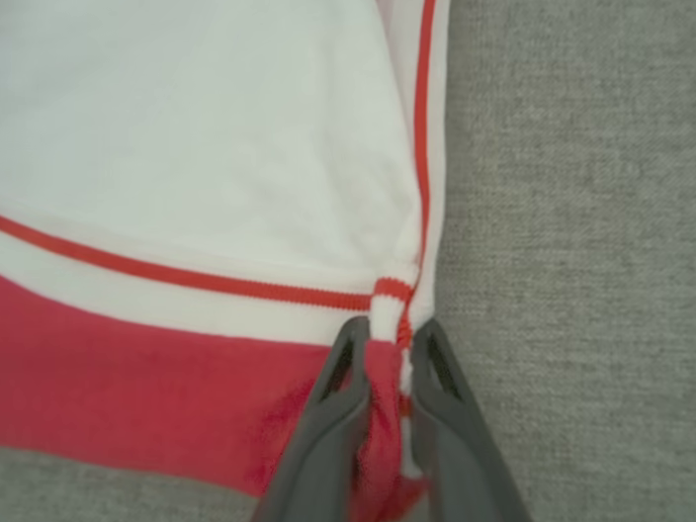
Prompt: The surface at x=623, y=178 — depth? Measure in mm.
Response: 106 millimetres

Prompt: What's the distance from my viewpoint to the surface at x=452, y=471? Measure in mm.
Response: 66 millimetres

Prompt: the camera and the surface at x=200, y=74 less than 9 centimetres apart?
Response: no

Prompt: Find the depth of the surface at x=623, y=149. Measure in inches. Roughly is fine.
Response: 4 inches

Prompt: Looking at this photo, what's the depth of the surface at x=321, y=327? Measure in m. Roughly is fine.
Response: 0.10 metres

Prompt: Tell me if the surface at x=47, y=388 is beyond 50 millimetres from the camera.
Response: yes

